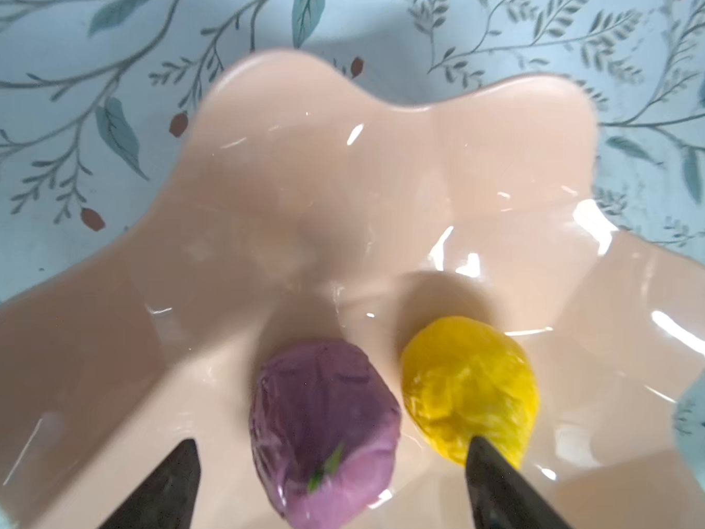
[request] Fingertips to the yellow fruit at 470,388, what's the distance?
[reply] 6.0 cm
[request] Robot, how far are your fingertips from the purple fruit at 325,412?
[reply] 1.7 cm
